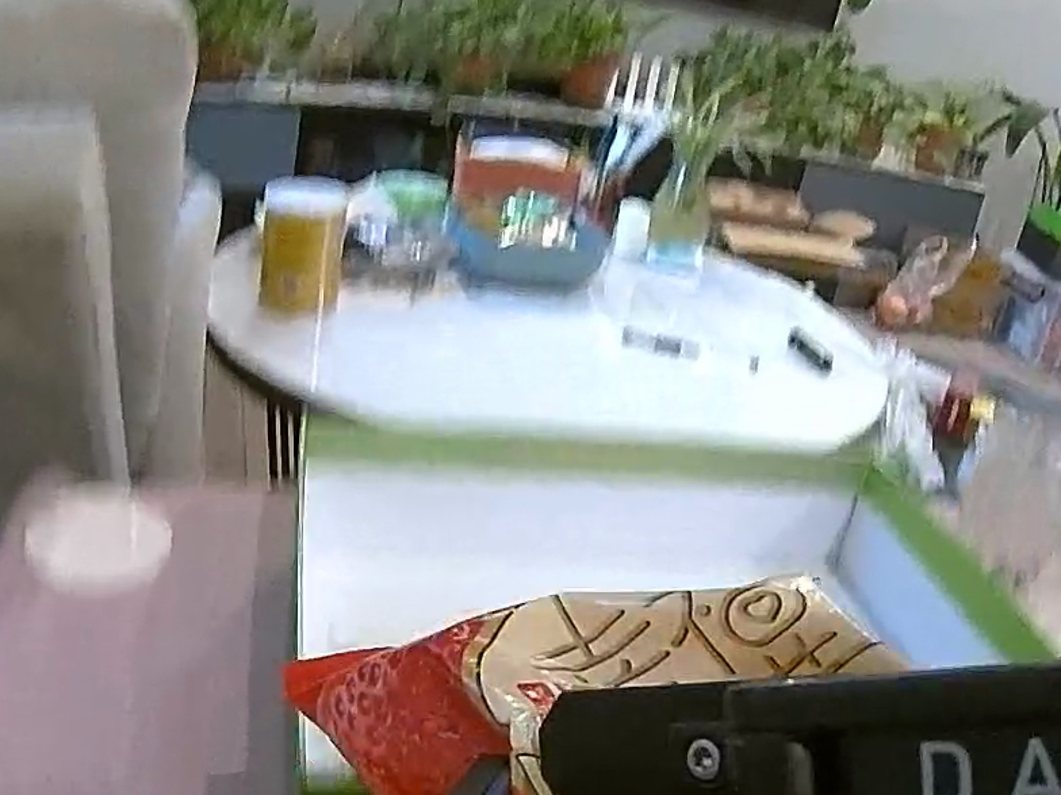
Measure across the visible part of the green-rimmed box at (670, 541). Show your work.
Physical span ≈ 29.9 cm
Edge pixels: (299, 535), (964, 546)
Span in pixels = √((964 − 299)² + (546 − 535)²) = 665 px
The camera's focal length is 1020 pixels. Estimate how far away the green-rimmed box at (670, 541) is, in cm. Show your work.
Distance from the camera = focal length × physical span / span in pixels = 1020 × 29.9 / 665 = 45.9 cm
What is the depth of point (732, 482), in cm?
49.1
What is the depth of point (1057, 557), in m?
0.46
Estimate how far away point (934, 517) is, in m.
0.46
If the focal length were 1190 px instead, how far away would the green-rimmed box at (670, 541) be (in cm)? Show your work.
Distance from the camera = focal length × physical span / span in pixels = 1190 × 29.9 / 665 = 53.5 cm
